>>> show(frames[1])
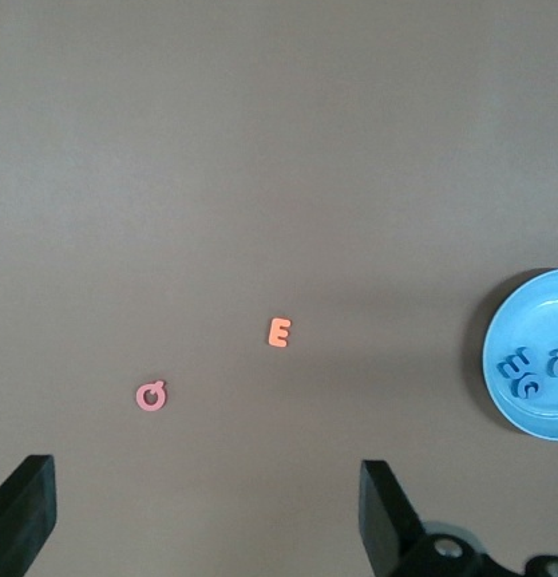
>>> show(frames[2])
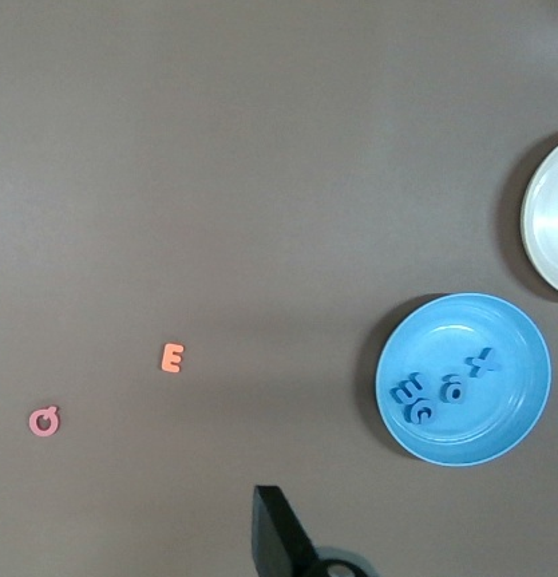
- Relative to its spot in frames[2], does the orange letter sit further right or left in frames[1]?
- right
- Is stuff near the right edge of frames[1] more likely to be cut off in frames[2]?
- no
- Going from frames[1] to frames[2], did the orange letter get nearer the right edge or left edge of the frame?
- left edge
